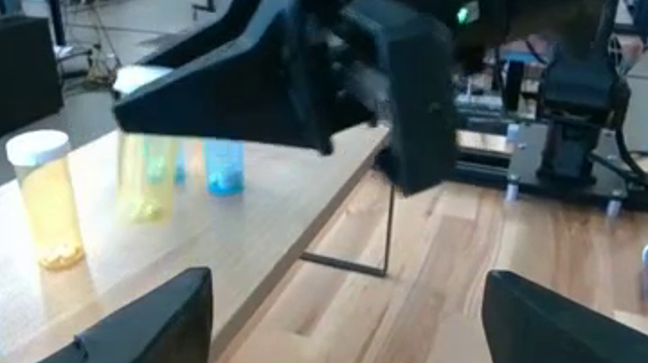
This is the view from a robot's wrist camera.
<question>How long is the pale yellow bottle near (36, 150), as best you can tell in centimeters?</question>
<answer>I make the pale yellow bottle near (36, 150) about 6.6 cm.</answer>
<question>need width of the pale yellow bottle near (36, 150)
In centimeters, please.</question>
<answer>roughly 2.1 cm</answer>
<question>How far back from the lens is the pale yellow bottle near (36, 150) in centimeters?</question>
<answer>About 26.1 cm from the camera.</answer>
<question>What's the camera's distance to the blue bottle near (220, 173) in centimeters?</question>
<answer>I'd estimate 34.9 cm.</answer>
